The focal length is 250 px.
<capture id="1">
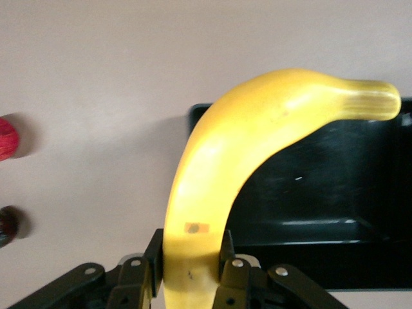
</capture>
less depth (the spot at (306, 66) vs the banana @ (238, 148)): banana @ (238, 148)
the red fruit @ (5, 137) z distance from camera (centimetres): 35
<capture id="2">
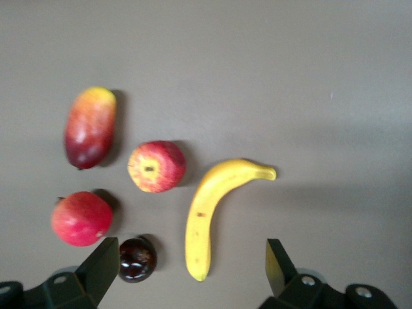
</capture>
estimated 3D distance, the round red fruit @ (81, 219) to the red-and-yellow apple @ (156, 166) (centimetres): 14
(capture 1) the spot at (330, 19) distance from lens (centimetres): 35
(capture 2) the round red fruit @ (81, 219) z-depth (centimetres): 34
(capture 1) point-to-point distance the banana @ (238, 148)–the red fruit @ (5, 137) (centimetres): 39
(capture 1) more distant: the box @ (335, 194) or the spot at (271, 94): box @ (335, 194)
